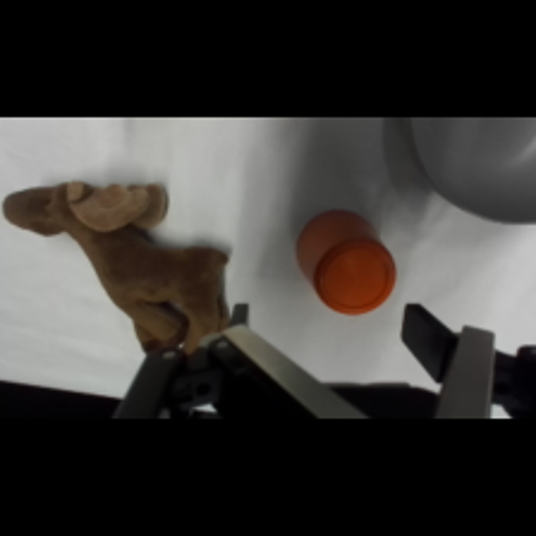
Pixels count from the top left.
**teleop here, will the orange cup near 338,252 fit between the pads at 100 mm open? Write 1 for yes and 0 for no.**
1

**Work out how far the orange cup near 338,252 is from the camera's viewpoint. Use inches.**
The camera is 8.1 in from the orange cup near 338,252.

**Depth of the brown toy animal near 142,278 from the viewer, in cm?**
24.3 cm, roughly.

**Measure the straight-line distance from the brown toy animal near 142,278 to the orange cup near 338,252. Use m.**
My estimate is 0.161 m.

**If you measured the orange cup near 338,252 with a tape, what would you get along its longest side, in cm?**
close to 8.9 cm

